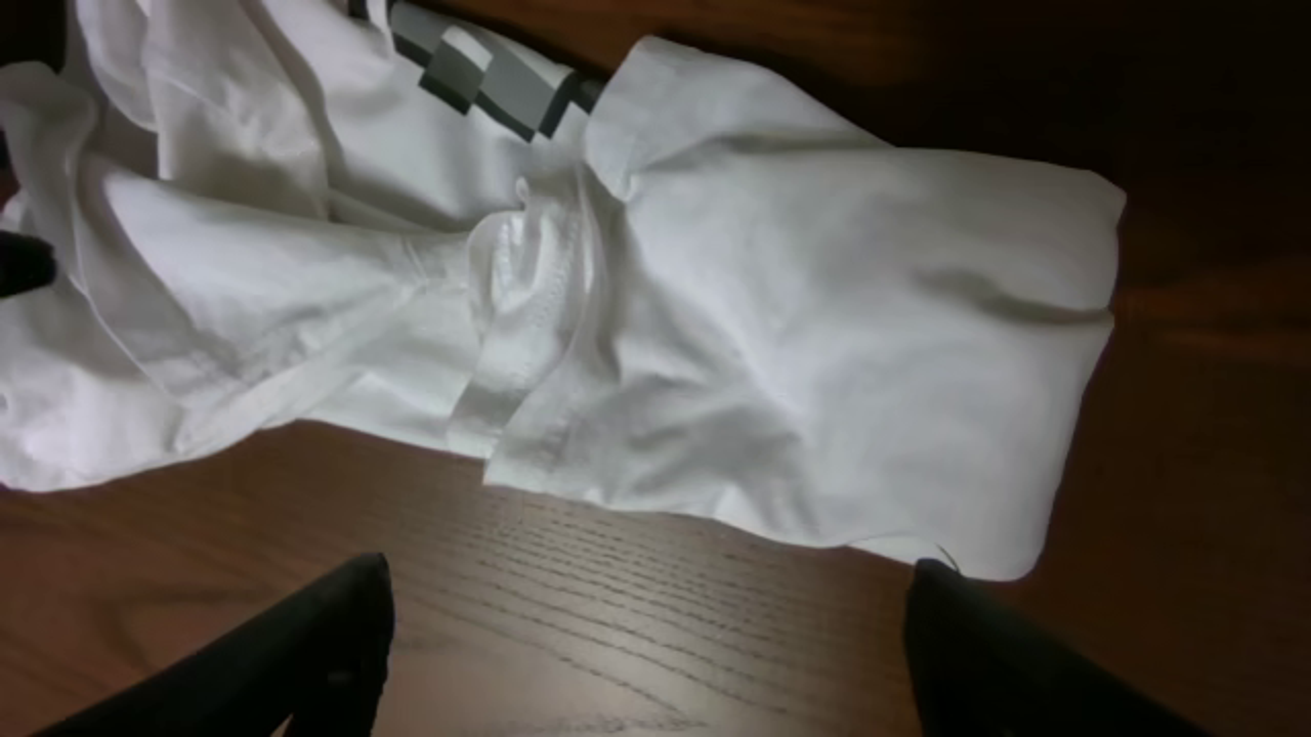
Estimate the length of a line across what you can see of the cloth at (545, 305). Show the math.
True size ≈ 14.6 cm
Opposite edges: (529, 490), (567, 70)
Size in pixels = √((567 - 529)² + (490 - 70)²) = 422 px
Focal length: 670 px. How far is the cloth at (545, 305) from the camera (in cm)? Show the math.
Distance = focal length · true size / size in pixels = 670 · 14.6 / 422 = 23.2 cm
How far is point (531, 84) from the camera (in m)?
0.230
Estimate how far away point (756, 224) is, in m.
0.206
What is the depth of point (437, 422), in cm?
24.8
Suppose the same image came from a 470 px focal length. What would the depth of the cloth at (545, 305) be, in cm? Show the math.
Distance = focal length · true size / size in pixels = 470 · 14.6 / 422 = 16.3 cm
